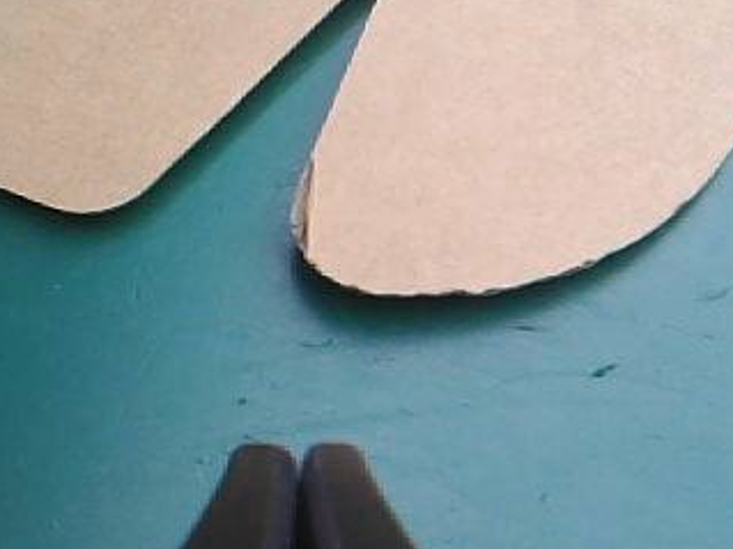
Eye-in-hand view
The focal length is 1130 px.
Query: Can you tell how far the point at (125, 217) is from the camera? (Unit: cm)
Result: ~26.1 centimetres
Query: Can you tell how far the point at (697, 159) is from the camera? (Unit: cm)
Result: ~27.3 centimetres
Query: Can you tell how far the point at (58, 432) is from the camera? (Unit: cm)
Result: ~23.9 centimetres
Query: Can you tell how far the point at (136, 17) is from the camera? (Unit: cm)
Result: ~28.3 centimetres
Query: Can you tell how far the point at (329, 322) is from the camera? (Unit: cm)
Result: ~25.3 centimetres
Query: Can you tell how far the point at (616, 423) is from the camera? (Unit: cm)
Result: ~24.7 centimetres
